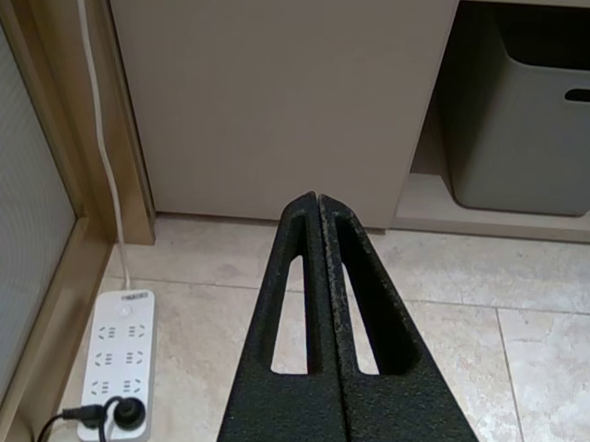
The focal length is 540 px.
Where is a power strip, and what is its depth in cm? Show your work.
Location: (121, 326)
Edge pixels: (86, 366), (152, 369)
Apparent size = sqrt((152 - 86)^2 + (369 - 366)^2) = 66 px
Physical size: about 9.1 cm
Depth = focal length * physical size / apparent size = 540 * 9.1 / 66 = 74.5 cm
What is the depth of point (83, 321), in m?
0.808
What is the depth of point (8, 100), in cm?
58.9
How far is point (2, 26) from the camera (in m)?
0.564
